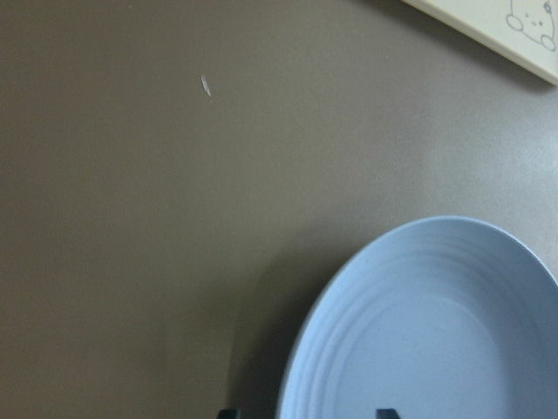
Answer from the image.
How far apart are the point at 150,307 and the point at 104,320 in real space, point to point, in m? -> 0.020m
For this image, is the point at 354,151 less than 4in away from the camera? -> no
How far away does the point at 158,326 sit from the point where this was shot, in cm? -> 19.0cm
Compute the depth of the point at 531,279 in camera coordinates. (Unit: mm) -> 261mm
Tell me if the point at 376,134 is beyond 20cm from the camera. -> yes
